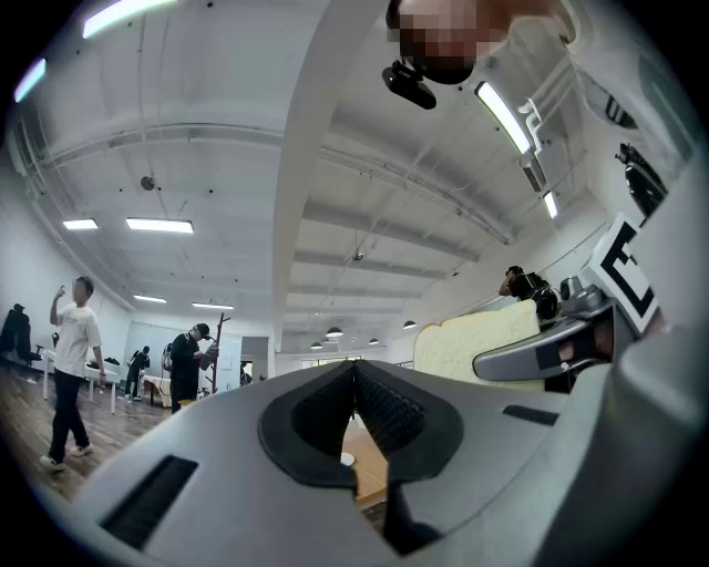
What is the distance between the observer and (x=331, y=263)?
173.24 inches

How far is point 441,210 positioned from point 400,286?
3581 millimetres

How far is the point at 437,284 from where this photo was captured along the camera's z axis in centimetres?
675.4

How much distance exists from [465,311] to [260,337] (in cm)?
762.4

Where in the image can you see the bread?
[476,343]

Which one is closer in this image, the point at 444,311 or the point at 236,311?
the point at 236,311

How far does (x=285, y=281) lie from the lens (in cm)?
196.3

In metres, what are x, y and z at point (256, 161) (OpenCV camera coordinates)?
(-1.445, -1.787, 1.937)

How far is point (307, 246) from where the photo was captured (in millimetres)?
3875

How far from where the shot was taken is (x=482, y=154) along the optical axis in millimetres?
1939

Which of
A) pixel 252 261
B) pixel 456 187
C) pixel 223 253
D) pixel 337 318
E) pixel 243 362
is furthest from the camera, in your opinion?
pixel 337 318

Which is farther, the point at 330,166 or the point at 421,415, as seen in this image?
the point at 330,166

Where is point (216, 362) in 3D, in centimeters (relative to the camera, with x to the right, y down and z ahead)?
(-134.0, 78.3, 126.1)

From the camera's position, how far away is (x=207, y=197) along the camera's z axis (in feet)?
7.14

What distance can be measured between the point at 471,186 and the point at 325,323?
6533mm

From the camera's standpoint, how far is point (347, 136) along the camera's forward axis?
5.693 feet

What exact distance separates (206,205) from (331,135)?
2.51 m

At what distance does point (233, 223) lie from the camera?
2797mm
